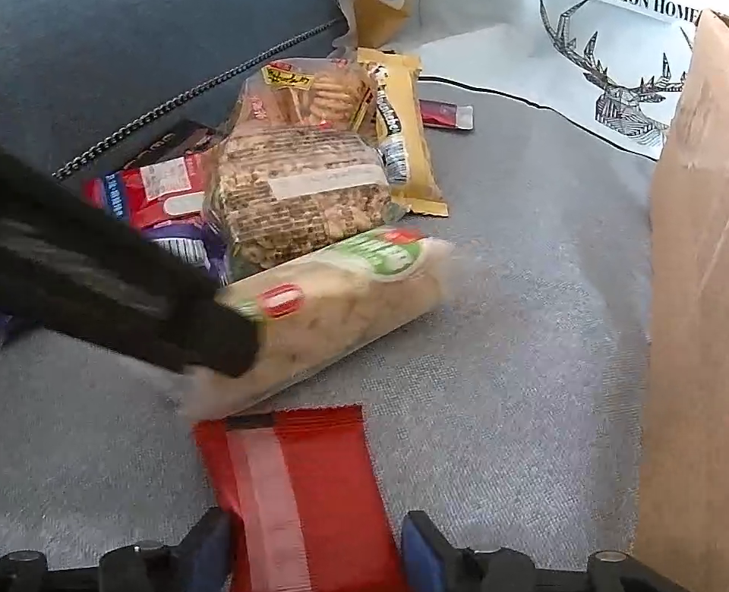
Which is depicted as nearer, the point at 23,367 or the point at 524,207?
the point at 23,367

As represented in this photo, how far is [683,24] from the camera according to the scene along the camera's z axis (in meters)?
0.45

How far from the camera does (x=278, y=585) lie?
11.9 cm

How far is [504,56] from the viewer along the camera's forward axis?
0.48 m

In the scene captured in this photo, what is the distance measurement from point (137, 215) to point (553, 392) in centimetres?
20.4

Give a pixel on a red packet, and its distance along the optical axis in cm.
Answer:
(309,533), 12.9 cm

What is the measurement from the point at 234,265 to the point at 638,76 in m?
0.45

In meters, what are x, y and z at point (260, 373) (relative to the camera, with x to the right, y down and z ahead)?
(-0.033, 0.025, 0.179)

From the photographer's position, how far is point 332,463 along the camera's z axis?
0.14 meters

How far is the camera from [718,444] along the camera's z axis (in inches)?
4.86

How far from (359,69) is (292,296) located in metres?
0.20

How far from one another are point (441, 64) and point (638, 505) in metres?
0.39

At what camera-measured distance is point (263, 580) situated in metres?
0.12

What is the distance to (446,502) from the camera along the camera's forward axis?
6.62 inches

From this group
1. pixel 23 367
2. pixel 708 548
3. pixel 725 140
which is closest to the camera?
pixel 708 548

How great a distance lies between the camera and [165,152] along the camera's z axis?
0.31 m

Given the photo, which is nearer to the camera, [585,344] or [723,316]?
[723,316]

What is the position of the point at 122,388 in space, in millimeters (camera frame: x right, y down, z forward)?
(-91, 33, 198)
